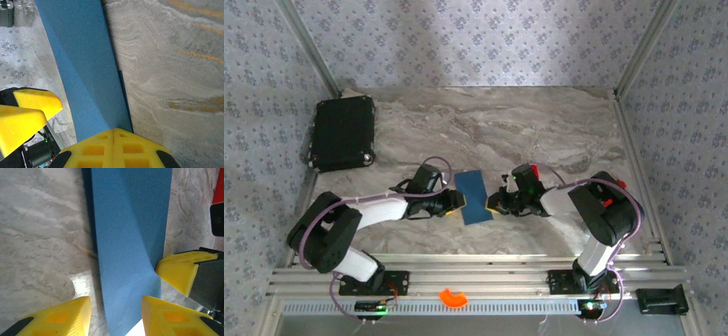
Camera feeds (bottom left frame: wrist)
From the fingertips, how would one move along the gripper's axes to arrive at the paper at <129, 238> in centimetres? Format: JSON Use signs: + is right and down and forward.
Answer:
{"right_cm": 1.2, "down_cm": -3.2, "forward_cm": 4.2}
